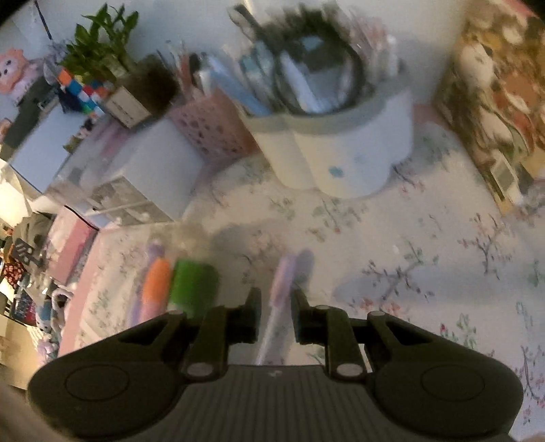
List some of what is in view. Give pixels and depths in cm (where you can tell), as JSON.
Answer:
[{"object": "patterned box", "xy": [494, 102]}, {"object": "pink pen", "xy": [281, 292], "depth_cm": 19.2}]

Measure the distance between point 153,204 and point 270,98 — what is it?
184 millimetres

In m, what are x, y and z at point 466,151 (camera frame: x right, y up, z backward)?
(0.178, 0.078, -0.177)

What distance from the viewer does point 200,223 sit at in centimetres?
27.6

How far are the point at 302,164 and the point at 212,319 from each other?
0.519 ft

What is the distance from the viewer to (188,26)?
20.5 centimetres

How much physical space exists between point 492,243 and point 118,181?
35.4 cm

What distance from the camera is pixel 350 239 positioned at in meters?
0.20

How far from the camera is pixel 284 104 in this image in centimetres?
15.7

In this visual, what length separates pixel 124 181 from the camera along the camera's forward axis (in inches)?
9.09

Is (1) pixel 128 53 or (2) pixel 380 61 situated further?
(1) pixel 128 53

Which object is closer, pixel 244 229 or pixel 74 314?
pixel 244 229

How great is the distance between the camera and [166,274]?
0.648 ft

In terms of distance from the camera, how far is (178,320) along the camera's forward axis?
7.8cm

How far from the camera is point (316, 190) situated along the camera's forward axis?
0.768 ft

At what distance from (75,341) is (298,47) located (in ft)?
1.49

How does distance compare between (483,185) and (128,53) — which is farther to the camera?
(128,53)

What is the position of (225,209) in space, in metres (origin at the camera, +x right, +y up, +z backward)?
(-0.053, 0.029, -0.271)
